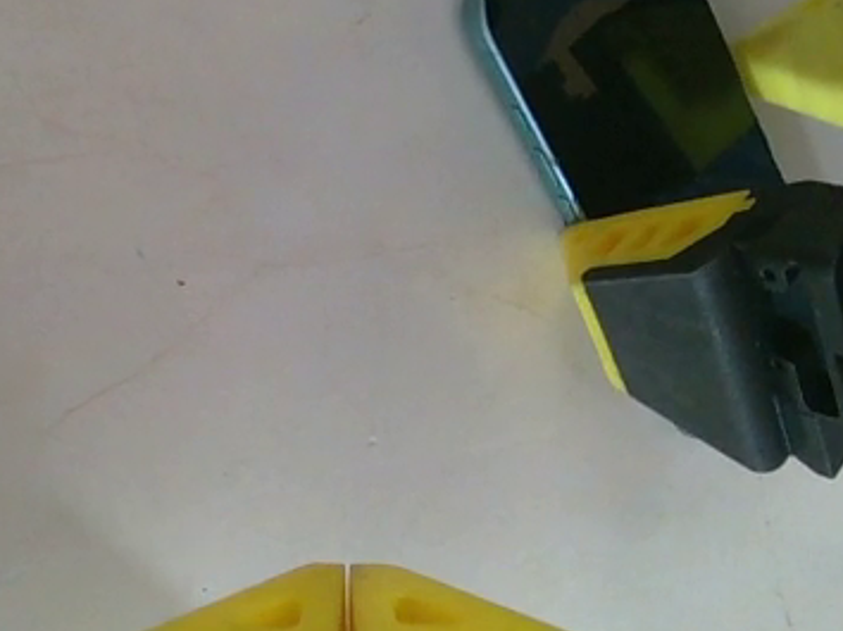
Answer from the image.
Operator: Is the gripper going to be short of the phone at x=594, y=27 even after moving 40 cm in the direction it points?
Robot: no
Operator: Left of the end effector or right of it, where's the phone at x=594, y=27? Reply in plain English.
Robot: Easy: right.
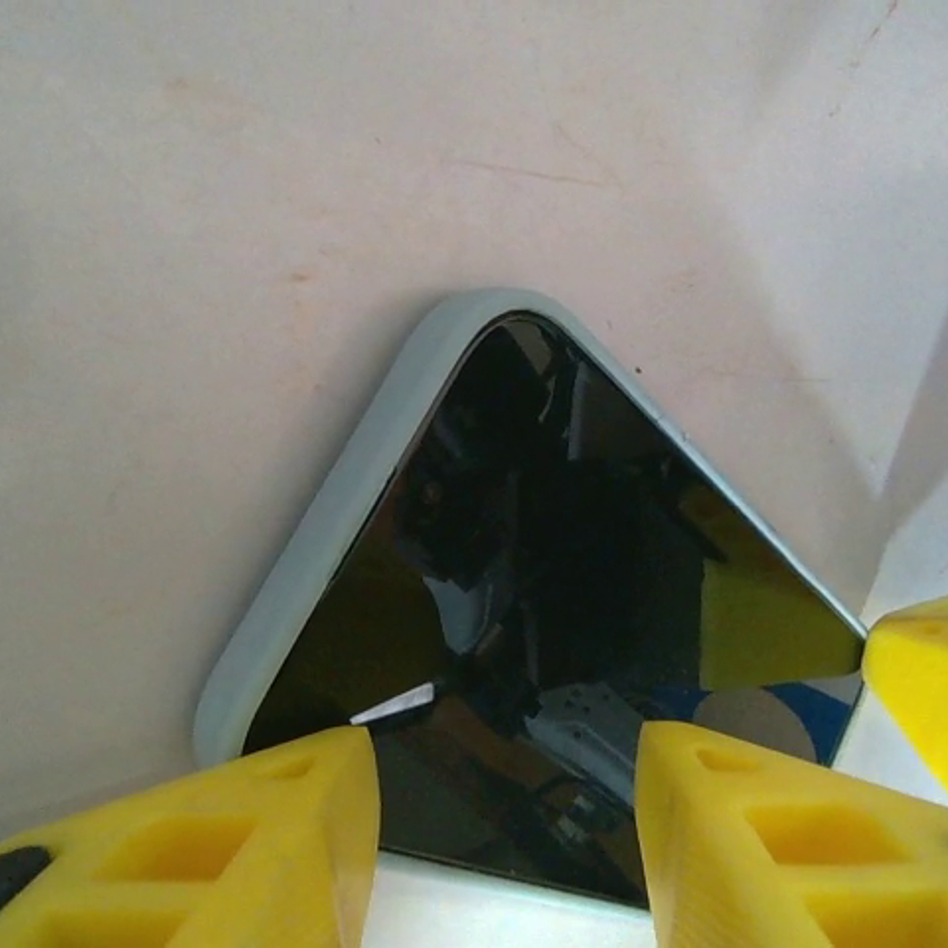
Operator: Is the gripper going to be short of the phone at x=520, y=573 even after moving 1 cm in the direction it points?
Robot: yes
